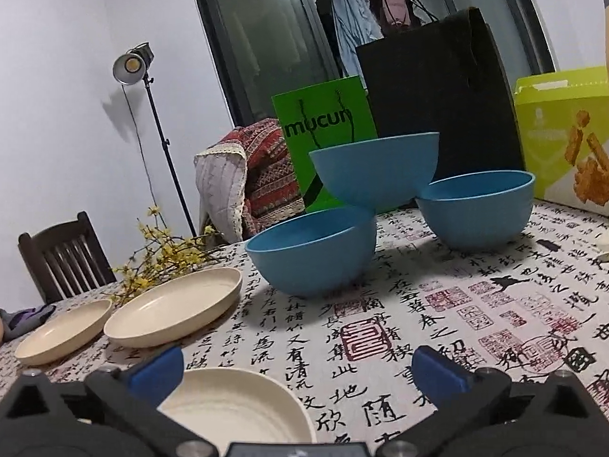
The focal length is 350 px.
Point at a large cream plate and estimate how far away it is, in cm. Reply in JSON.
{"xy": [170, 311], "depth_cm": 47.7}
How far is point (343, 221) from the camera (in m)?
0.443
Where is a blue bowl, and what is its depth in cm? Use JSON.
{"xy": [314, 253], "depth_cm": 33.2}
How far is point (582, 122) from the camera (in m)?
0.320
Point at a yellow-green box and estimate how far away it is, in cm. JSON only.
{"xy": [568, 126], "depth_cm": 34.9}
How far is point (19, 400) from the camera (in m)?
0.062
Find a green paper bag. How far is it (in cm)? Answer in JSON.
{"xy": [322, 115], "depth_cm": 61.9}
